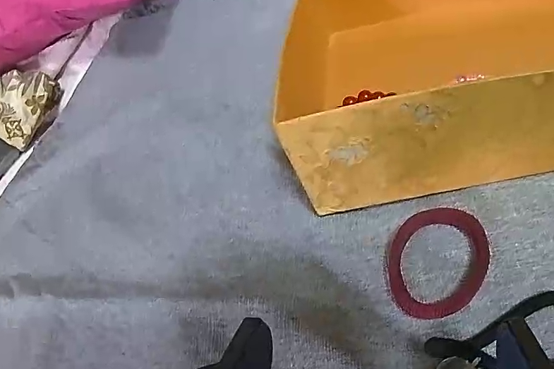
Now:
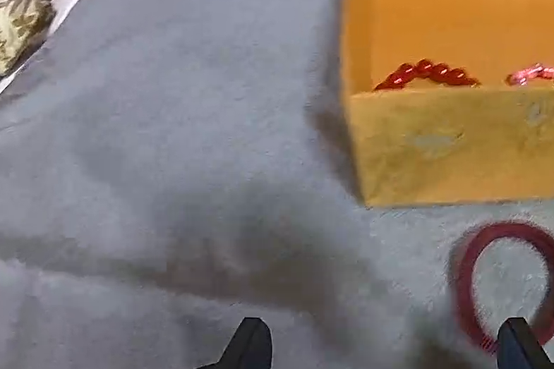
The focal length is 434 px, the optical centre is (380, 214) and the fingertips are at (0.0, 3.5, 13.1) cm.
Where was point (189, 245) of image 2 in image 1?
[181, 265]
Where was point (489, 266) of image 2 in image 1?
[418, 249]
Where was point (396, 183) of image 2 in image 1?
[335, 191]
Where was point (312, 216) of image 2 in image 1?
[276, 230]
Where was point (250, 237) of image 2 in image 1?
[227, 253]
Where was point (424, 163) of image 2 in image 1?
[350, 171]
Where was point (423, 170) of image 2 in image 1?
[352, 177]
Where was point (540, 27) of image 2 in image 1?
[474, 44]
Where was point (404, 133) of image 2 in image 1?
[326, 148]
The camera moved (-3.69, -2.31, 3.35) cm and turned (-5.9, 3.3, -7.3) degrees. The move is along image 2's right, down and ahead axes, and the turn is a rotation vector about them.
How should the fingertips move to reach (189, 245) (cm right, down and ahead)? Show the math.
In image 1: (181, 265)
Lens distortion: large, but it has little effect on this depth
Corrected for the turn = (181, 265) rotated by (5.9, -3.3, 7.3) degrees = (149, 193)
Disparity in y = 193 − 245 = -52 px
Pixels from centre = 193 − 214 = -21 px
Depth = (focal length × move down − pixels from centre × move ahead) ÷ disparity = (434 × (-2.31) − (-21) × 3.35) ÷ (-52) = (-1002.54 − (-70.35)) ÷ (-52) = -932.19 ÷ (-52) = 17.9 cm
Right of the camera ≈ -8.5 cm
Down from the camera ≈ 1.4 cm
From the fingertips = (right, down, depth) − fingertips = (-8.5, 1.4, 17.9) − (0.0, 3.5, 13.1) = (-8.5, -2.1, 4.8) cm
Is that point where the fingertips would close? no
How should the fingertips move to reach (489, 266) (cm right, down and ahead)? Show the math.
In image 1: (418, 249)
Lens distortion: small
Corrected for the turn = (418, 249) rotated by (5.9, -3.3, 7.3) degrees = (391, 207)
Disparity in x = 391 − 489 = -98 px
Pixels from centre = 391 − 380 = 11 px
Depth = (focal length × move right − pixels from centre × move ahead) ÷ disparity = (434 × (-3.69) − 11 × 3.35) ÷ (-98) = (-1601.46 − 36.85) ÷ (-98) = -1638.31 ÷ (-98) = 16.7 cm
Right of the camera = (x − centre x) × depth ÷ focal length = (489 − 380) × 16.7 ÷ 434 = 4.2 cm
Down from the camera = (y − centre y) × depth ÷ focal length = (266 − 214) × 16.7 ÷ 434 = 2.0 cm
From the fingertips = (right, down, depth) − fingertips = (4.2, 2.0, 16.7) − (0.0, 3.5, 13.1) = (4.2, -1.5, 3.6) cm
Is that point where the fingertips would close? no
